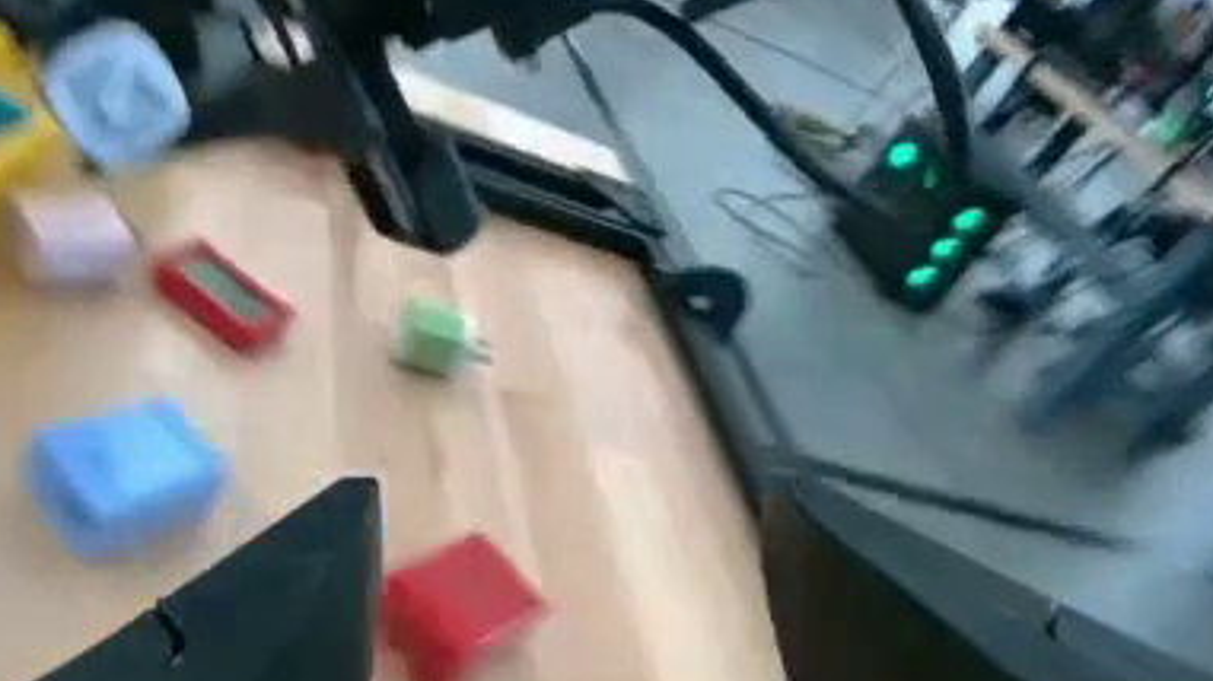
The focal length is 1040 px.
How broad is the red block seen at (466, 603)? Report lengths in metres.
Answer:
approximately 0.057 metres
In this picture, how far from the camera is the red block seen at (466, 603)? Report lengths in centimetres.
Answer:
approximately 39.7 centimetres
